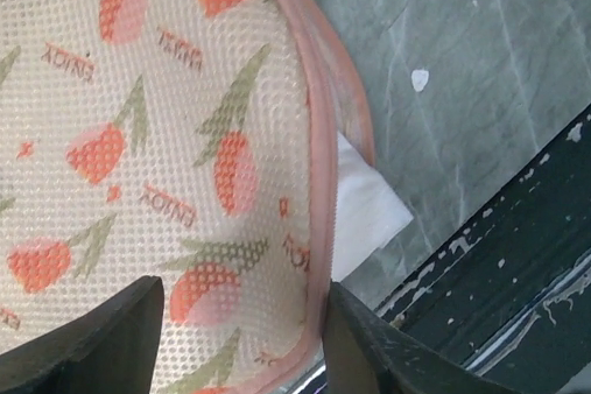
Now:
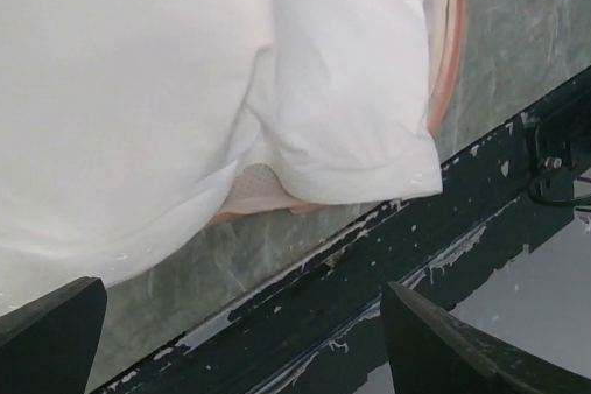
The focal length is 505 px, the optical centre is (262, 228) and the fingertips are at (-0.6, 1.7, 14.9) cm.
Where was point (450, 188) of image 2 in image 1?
[544, 197]
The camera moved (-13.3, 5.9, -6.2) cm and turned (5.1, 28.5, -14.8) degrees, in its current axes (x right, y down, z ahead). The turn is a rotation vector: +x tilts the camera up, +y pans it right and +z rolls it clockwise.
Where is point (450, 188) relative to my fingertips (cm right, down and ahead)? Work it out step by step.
Same point in image 1: (544, 197)
Lens distortion: small
Without the rotation = (544, 197) rotated by (-5.1, -28.5, 14.8) degrees = (264, 277)
Parallax in x = 264 − 450 = -186 px
Pixels from centre = 264 − 262 = 2 px
Depth = (focal length × move right − pixels from centre × move ahead) ÷ parallax = (505 × (-13.3) − 2 × (-6.2)) ÷ (-186) = (-6716.5 − (-12.4)) ÷ (-186) = -6704.1 ÷ (-186) = 36.0 cm
Right of the camera = (x − centre x) × depth ÷ focal length = (450 − 262) × 36.0 ÷ 505 = 13.4 cm
Down from the camera = (y − centre y) × depth ÷ focal length = (188 − 228) × 36.0 ÷ 505 = -2.9 cm
Offset = (right, down, depth) − fingertips = (13.4, -2.9, 36.0) − (-0.6, 1.7, 14.9) = (14.0, -4.6, 21.1) cm
If I closed now, would that point be between the fingertips? no
